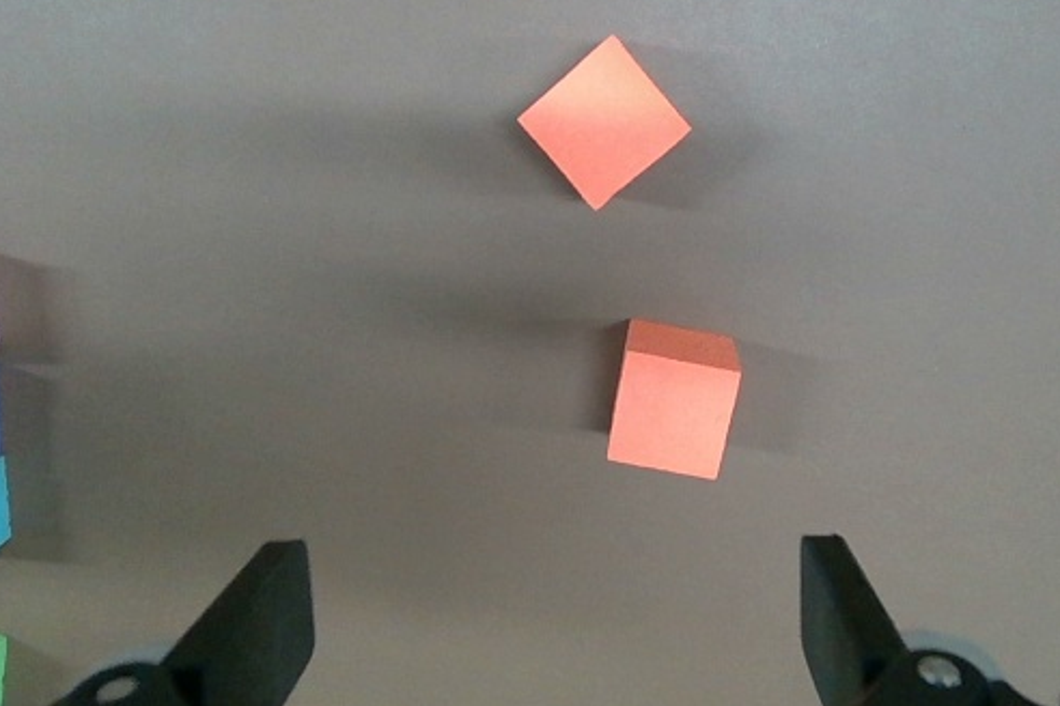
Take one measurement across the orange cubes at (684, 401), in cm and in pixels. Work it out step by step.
Real size ≈ 6.0 cm
Endpoints: (617, 389), (733, 411)
Size in the image = sqrt((733 - 617)^2 + (411 - 389)^2) = 118 px
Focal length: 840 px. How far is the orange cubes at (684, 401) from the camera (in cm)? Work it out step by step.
Distance from the camera = focal length * real size / size in the image = 840 * 6.0 / 118 = 42.7 cm
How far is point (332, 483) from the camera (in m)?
0.514
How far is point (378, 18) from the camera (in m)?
0.452
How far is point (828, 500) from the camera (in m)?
0.498
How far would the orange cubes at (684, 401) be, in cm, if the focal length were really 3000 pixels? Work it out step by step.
Distance from the camera = focal length * real size / size in the image = 3000 * 6.0 / 118 = 152.5 cm
